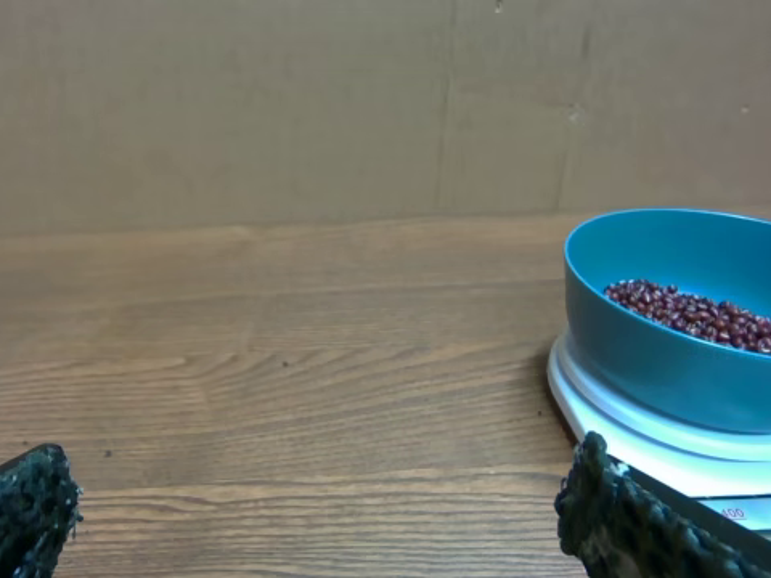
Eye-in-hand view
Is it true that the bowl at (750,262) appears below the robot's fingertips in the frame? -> no
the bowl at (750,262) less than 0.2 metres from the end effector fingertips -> no
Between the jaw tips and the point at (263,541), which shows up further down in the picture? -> the point at (263,541)
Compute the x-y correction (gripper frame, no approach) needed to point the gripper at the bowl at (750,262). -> right 0.275 metres and down 0.060 metres
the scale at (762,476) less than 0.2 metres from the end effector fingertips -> no
